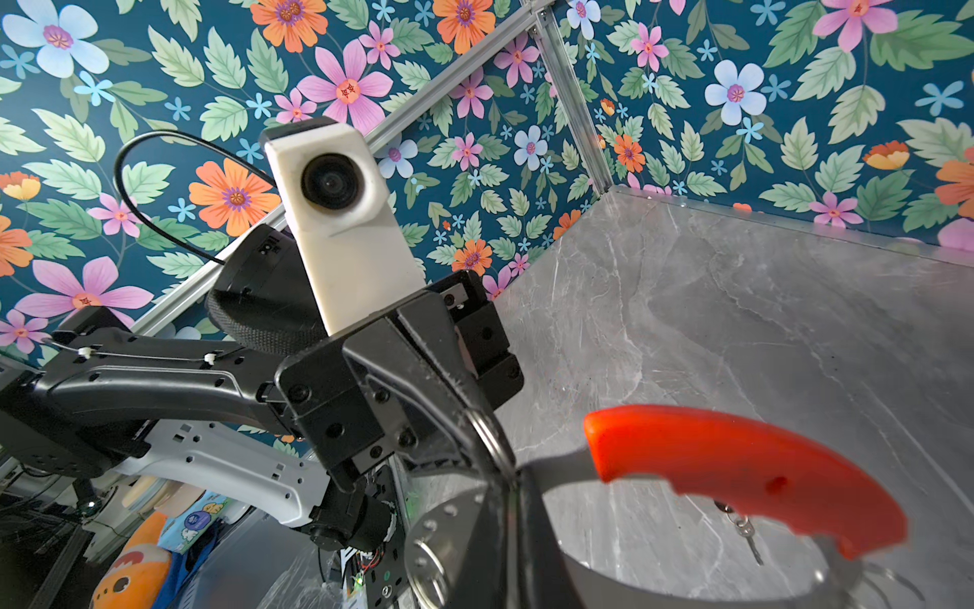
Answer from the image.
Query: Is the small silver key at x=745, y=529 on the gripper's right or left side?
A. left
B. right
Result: B
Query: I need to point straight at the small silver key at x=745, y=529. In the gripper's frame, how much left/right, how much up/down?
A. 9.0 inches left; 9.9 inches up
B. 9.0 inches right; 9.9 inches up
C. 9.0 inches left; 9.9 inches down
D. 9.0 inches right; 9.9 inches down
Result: D
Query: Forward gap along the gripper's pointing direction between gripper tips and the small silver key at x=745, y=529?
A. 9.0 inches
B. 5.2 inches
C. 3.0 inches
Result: B
